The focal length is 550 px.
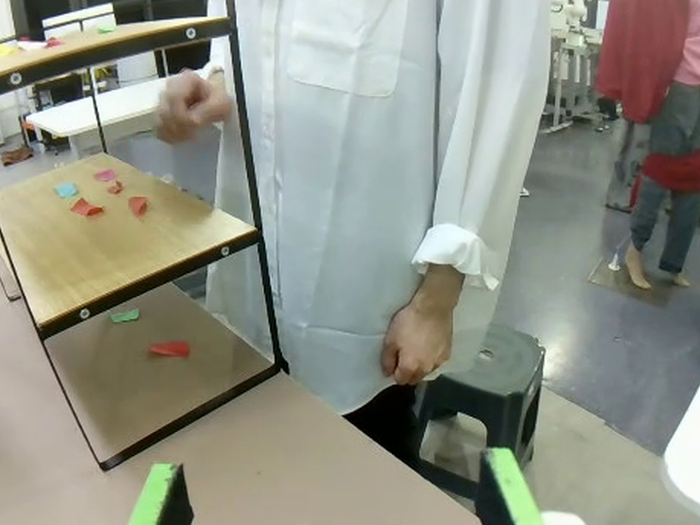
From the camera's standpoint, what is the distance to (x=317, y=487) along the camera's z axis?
425 mm

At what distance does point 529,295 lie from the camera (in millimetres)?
2173

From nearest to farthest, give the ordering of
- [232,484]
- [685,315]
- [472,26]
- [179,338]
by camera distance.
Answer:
[232,484], [472,26], [179,338], [685,315]

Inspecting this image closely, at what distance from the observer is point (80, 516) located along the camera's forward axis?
1.275 feet

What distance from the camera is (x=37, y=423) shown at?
0.482 metres

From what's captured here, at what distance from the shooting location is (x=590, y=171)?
3416 mm

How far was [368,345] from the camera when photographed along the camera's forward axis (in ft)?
2.181

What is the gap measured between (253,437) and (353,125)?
32.2cm

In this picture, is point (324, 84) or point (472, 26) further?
point (324, 84)

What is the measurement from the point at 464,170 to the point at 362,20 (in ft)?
0.594

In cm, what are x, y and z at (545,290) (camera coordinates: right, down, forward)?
(81.5, 10.7, 219.5)

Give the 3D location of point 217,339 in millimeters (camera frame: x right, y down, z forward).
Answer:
(-150, 86, 604)

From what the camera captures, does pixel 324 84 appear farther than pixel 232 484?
Yes

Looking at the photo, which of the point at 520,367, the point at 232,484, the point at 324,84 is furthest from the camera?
the point at 520,367

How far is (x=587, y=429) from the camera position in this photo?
1.508 metres

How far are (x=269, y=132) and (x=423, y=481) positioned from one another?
1.290 ft

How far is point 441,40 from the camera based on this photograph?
52.3 centimetres

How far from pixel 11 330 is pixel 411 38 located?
60.8 cm

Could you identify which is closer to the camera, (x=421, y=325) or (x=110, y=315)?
(x=421, y=325)

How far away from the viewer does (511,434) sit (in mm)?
1161

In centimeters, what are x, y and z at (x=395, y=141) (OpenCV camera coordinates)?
(4.8, -12.6, 56.1)

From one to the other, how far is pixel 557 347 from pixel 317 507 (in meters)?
1.656

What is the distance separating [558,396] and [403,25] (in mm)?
1447
